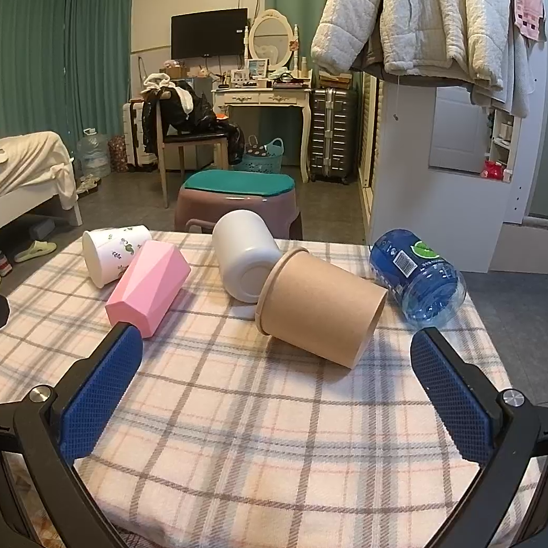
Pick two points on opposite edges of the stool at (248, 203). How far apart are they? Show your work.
Physical size: about 32.4 cm
Edges: (178, 198), (297, 207)
Size in pixels = sqrt((297 - 178)^2 + (207 - 198)^2) = 119 px
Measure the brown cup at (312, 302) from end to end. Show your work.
Physical size: about 9.2 cm
Edges: (264, 283), (375, 327)
Size in pixels = sqrt((375 - 264)^2 + (327 - 283)^2) = 119 px
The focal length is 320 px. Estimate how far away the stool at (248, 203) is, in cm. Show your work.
Distance from the camera = focal length * physical size / size in pixels = 320 * 32.4 / 119 = 87.1 cm
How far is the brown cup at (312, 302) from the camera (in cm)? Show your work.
Distance from the camera = focal length * physical size / size in pixels = 320 * 9.2 / 119 = 24.7 cm
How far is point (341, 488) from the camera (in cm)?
15.9
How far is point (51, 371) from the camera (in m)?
0.230
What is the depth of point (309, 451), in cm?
18.7
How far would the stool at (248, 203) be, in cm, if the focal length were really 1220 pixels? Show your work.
Distance from the camera = focal length * physical size / size in pixels = 1220 * 32.4 / 119 = 332.2 cm
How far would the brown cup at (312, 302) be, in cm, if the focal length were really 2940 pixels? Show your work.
Distance from the camera = focal length * physical size / size in pixels = 2940 * 9.2 / 119 = 227.3 cm
